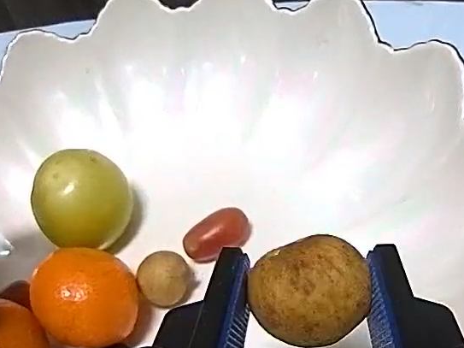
Putting the green fruit at (82, 196) and the small round brown fruit at (309, 288) in a lunchbox without changing their sideways order in the image, on which side does the small round brown fruit at (309, 288) end up: right or left?
=> right
Viewing this photo upside down, on which side of the small round brown fruit at (309, 288) does the green fruit at (82, 196) appear: right or left?
=> right
A robot must reject the incorrect claim about distance to the camera. Which does it reject: the green fruit at (82, 196) is nearer or the small round brown fruit at (309, 288) is nearer?
=> the green fruit is nearer
